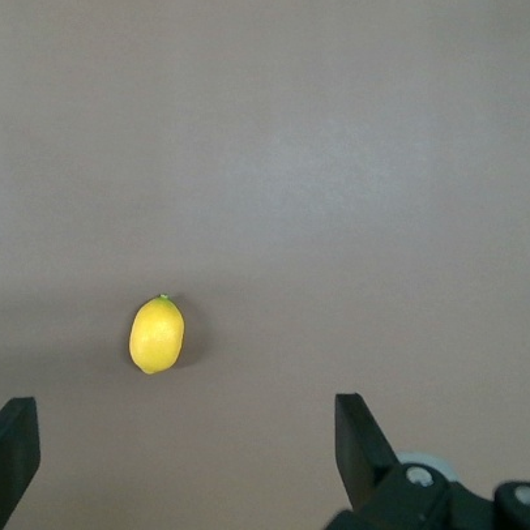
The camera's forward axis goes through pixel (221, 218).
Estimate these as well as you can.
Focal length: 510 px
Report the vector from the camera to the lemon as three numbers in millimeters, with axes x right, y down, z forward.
(-74, 142, 571)
